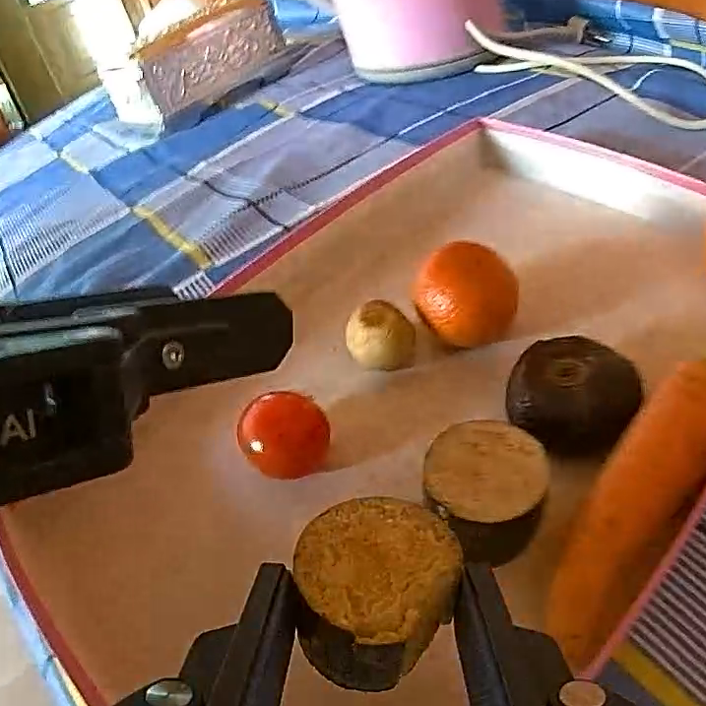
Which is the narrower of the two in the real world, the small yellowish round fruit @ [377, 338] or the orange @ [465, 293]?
the small yellowish round fruit
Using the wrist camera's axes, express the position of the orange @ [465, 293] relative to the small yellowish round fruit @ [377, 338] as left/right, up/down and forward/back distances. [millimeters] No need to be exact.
right 30 millimeters, then up 15 millimeters, then back 6 millimeters
